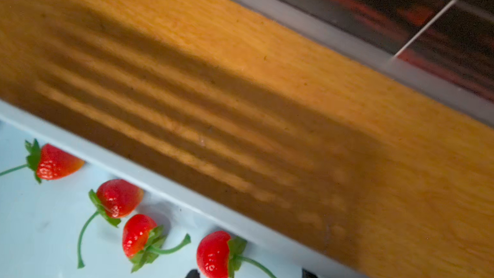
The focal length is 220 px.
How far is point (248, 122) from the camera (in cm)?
16.3
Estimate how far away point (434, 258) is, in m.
0.15
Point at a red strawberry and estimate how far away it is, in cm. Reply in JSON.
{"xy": [143, 238], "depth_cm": 14.0}
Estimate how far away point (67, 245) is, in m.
0.14
